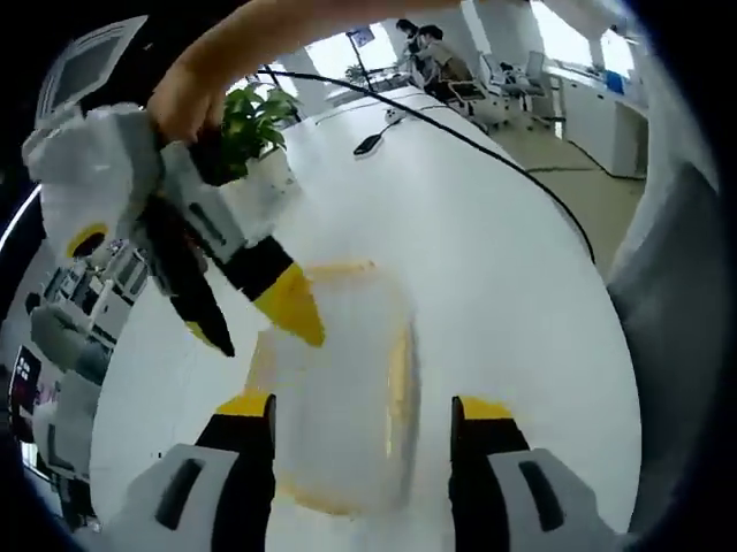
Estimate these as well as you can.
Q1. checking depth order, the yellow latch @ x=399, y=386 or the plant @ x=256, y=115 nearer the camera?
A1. The yellow latch is nearer the lens.

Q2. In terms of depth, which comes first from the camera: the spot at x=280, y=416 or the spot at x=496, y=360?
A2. The spot at x=496, y=360 is nearer the lens.

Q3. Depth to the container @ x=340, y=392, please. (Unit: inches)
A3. Estimated at 8.0 inches.

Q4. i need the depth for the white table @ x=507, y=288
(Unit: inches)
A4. About 8.2 inches.

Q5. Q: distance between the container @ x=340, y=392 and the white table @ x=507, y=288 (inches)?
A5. About 7.3 inches.

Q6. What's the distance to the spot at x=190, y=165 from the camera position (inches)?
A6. Its depth is about 2.9 inches.

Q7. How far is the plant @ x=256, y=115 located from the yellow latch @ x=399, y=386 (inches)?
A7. ~22.3 inches

